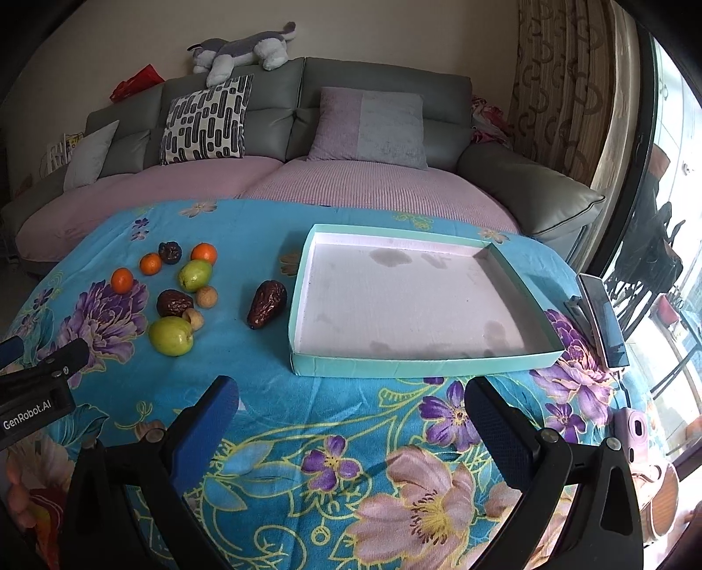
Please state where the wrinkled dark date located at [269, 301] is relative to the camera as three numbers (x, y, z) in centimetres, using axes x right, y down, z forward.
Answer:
(-8.2, 0.0, 26.5)
